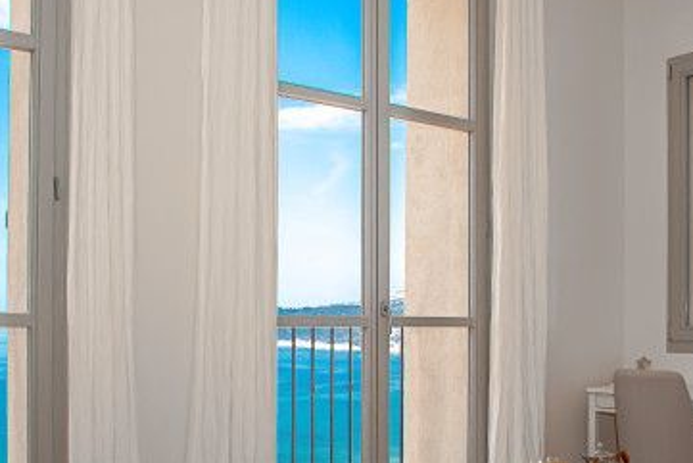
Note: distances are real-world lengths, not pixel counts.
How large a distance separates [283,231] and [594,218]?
2.03 meters

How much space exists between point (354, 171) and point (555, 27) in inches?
64.4

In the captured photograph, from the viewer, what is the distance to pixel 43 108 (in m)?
3.12

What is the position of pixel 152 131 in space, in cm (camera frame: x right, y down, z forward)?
(-74, -38, 332)

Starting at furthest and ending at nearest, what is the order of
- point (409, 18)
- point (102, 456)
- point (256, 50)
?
point (409, 18) → point (256, 50) → point (102, 456)

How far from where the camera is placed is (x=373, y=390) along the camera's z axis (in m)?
3.95

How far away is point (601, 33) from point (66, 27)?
3.22 metres

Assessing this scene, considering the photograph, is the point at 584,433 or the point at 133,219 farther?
the point at 584,433

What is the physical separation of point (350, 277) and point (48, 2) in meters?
1.72

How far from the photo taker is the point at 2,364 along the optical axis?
3.12 meters

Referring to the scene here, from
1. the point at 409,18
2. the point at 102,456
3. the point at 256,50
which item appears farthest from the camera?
the point at 409,18

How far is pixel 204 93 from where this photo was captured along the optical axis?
341cm

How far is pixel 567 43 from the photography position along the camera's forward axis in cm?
496

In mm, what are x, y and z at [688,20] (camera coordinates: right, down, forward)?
(1892, -1158, 4970)

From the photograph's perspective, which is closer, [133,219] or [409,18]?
[133,219]

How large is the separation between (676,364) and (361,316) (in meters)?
1.96

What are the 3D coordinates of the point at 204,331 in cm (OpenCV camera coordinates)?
(-54, 38, 326)

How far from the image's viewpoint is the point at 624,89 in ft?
17.2

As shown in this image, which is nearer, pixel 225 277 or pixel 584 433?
pixel 225 277

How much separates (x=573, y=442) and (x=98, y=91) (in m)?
3.19

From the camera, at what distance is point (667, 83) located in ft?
16.4

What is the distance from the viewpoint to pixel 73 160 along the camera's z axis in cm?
304

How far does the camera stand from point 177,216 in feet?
11.0
